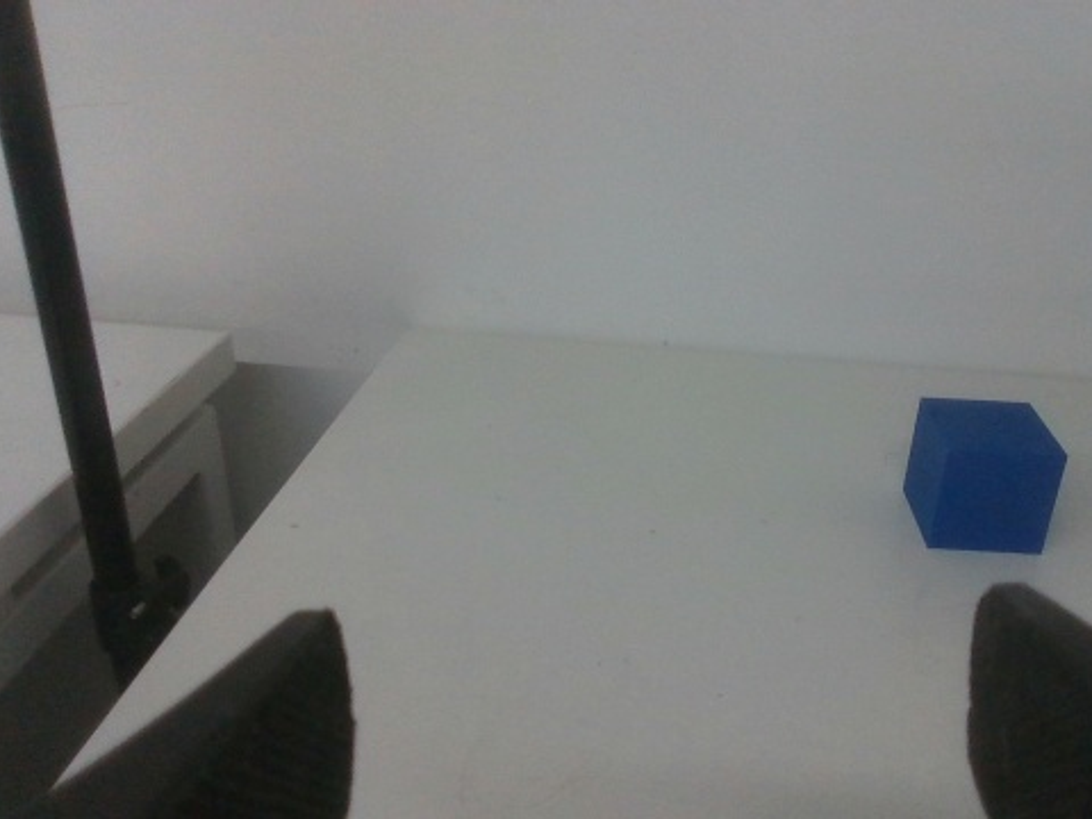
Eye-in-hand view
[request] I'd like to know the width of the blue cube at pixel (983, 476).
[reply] 7.1 cm
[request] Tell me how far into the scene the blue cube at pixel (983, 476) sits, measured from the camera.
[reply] 44.5 cm
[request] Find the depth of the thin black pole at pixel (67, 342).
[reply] 44.1 cm
